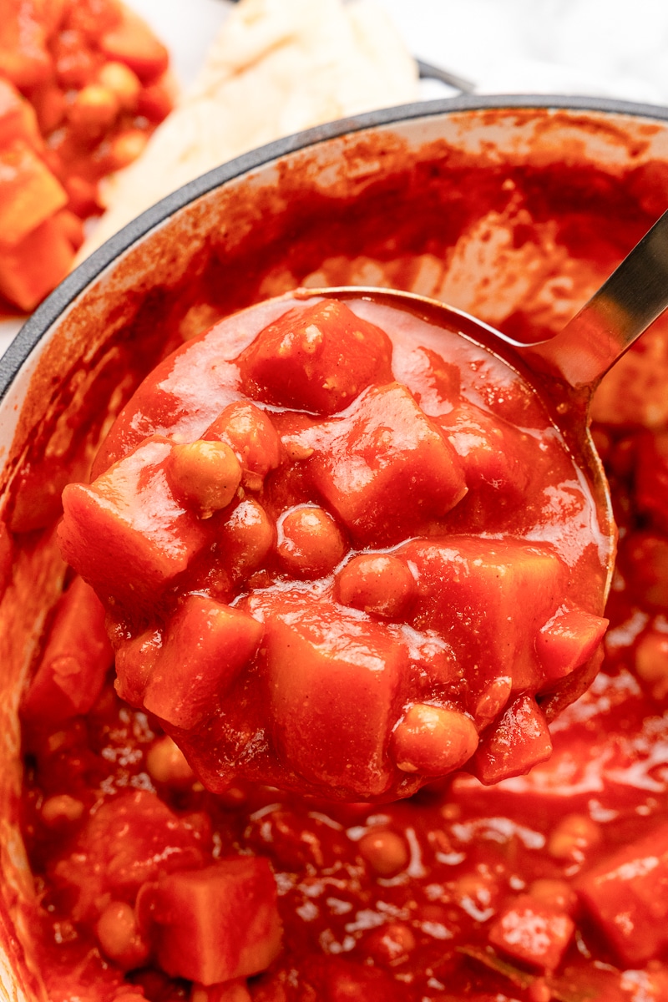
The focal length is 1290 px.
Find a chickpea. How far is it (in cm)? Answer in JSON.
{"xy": [433, 740], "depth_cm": 18.8}
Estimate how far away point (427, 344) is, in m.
0.228
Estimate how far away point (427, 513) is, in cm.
20.4
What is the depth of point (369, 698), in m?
0.186
